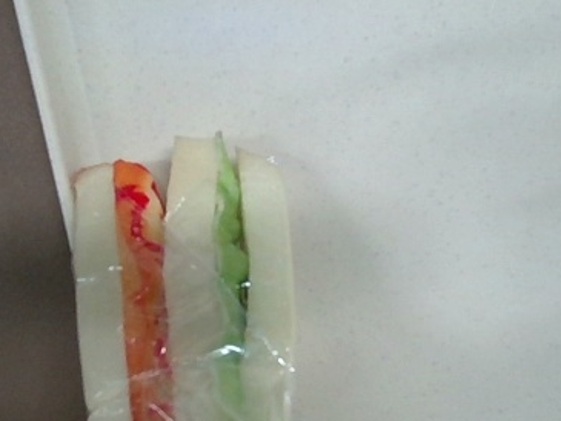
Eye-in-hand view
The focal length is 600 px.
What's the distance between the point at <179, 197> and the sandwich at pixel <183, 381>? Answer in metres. 0.046 metres.
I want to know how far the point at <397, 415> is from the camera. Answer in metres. 0.179 metres.
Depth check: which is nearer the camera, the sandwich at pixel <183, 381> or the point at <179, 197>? The sandwich at pixel <183, 381>.
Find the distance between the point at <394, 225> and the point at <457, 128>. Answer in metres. 0.033 metres.
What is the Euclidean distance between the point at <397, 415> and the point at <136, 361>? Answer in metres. 0.093 metres.
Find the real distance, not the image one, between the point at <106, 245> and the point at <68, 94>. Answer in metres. 0.058 metres.
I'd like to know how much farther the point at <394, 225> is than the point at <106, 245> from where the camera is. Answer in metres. 0.041 metres.
